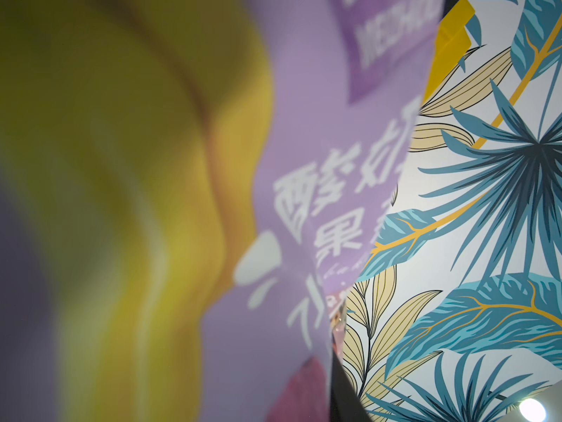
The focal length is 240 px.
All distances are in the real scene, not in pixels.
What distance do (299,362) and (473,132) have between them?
0.636 meters

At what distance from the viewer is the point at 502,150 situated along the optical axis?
0.510 m

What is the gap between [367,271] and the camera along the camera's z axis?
1.958ft

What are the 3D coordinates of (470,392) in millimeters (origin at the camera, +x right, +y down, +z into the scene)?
(505, 452, 637)

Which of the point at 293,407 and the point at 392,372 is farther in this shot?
the point at 392,372

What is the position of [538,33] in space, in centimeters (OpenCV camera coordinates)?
(50.7, -32.5, 45.9)

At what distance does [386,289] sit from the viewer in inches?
23.67

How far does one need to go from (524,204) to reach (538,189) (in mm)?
38

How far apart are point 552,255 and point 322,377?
0.780 m

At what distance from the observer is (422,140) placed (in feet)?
1.708

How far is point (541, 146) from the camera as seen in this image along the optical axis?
50.0 cm

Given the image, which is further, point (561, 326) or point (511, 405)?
point (511, 405)

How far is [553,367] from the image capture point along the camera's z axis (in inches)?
23.62

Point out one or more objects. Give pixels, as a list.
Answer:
- blurred pouch (314,183)

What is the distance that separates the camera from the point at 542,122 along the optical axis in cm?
49.1

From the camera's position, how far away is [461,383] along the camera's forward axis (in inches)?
24.98

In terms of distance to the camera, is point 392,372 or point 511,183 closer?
point 511,183

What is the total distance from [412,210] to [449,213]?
8.2 cm
